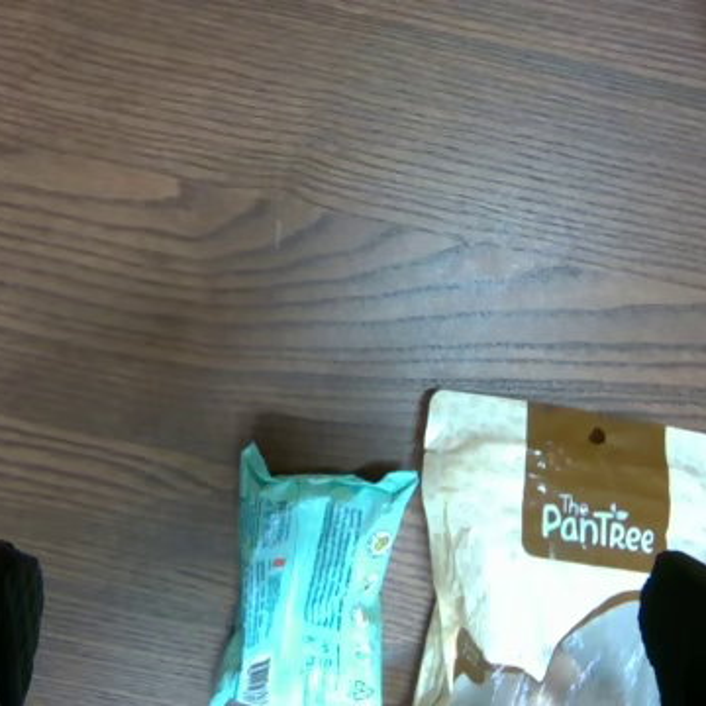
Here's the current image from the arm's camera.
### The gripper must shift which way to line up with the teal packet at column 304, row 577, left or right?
Left.

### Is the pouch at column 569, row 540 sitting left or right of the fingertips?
Right.

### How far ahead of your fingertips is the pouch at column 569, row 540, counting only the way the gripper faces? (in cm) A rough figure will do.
Approx. 14 centimetres.

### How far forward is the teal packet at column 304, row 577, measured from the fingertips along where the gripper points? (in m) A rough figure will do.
Approx. 0.13 metres.

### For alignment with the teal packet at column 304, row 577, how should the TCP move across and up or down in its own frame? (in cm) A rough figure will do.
Left 1 centimetre and down 13 centimetres.

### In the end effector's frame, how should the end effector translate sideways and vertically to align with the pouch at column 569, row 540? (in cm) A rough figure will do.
Move the gripper 10 centimetres to the right and 12 centimetres down.

